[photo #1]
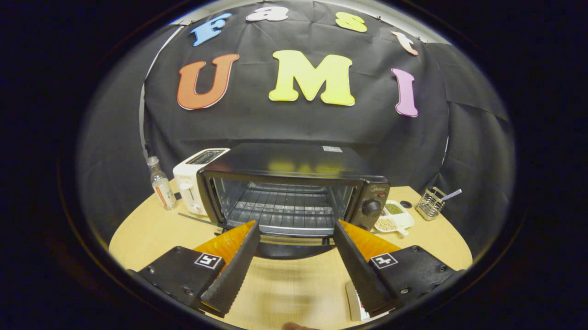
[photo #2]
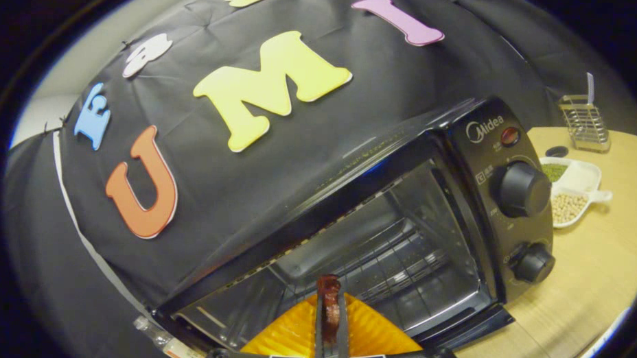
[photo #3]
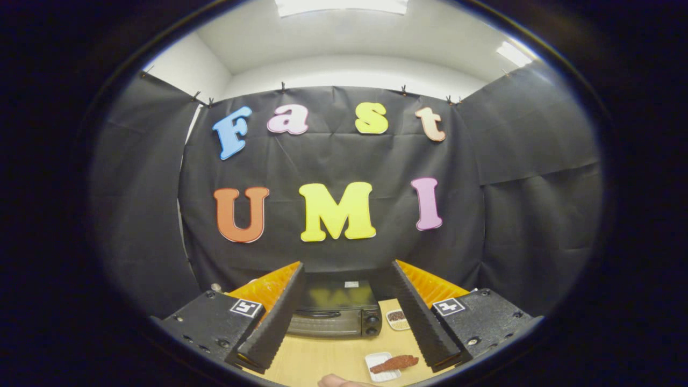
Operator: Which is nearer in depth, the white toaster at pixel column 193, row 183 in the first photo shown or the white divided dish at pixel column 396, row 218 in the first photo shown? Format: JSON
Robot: {"answer": "white toaster"}
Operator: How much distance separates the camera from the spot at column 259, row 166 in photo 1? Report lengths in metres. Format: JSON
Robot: {"answer_m": 0.236}
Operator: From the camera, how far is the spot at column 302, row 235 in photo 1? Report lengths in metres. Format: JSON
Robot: {"answer_m": 0.279}
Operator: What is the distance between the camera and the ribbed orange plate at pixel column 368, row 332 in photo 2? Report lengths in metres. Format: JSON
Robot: {"answer_m": 0.080}
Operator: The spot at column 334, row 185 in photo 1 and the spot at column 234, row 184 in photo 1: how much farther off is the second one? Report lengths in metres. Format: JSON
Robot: {"answer_m": 0.115}
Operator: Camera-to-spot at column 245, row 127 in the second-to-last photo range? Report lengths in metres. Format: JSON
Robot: {"answer_m": 0.483}
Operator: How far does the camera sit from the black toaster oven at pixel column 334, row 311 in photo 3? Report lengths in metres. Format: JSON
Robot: {"answer_m": 0.364}
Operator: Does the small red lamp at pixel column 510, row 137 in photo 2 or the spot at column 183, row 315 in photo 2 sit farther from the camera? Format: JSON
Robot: {"answer": "spot at column 183, row 315 in photo 2"}
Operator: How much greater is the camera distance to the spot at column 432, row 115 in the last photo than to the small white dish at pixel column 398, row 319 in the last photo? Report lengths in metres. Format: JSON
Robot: {"answer_m": 0.460}
